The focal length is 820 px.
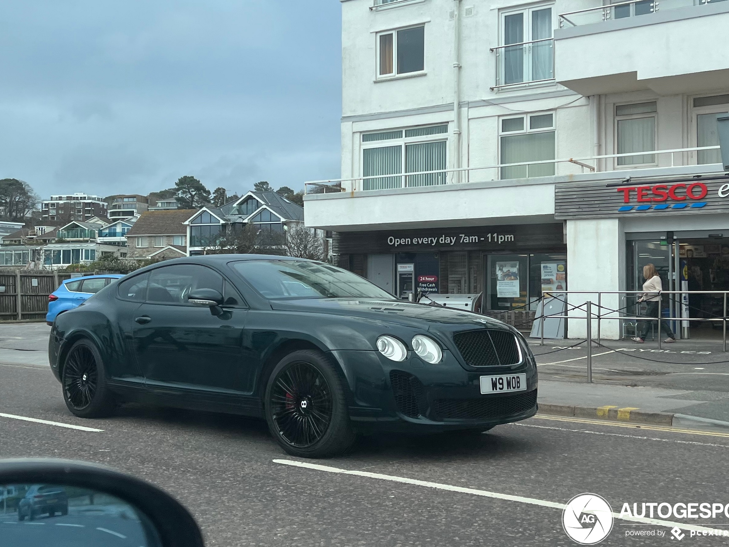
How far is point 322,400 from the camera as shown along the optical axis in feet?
18.9

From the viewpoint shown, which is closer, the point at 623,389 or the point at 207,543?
the point at 207,543

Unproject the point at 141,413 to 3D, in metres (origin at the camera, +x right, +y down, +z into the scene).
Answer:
(-2.19, 1.37, 7.99)

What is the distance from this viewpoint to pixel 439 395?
552cm

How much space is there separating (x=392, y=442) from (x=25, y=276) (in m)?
29.2

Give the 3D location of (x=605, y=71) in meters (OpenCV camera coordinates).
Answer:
(5.79, -4.84, 19.73)

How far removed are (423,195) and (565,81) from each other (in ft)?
16.4

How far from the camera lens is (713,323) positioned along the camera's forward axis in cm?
1874

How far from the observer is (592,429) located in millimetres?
7593

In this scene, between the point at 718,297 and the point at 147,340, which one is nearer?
the point at 147,340

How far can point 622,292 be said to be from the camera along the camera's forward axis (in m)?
14.2

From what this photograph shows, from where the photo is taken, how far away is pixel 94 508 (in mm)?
1544

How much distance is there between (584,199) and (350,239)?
8109 mm

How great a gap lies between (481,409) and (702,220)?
50.7 feet

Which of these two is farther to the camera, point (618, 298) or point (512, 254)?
point (512, 254)

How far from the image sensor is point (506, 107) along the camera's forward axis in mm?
23168

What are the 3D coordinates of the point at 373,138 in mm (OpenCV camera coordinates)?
(285, -4189, 25493)

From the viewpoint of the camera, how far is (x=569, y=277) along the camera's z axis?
20.9 metres

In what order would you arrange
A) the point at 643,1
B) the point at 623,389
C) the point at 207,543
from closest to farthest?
the point at 207,543 < the point at 623,389 < the point at 643,1

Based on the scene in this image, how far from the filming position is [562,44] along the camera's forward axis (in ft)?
66.5

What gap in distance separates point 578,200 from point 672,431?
13536mm

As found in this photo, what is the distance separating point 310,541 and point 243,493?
1.03 metres

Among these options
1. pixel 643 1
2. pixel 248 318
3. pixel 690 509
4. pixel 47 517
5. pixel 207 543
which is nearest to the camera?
pixel 47 517
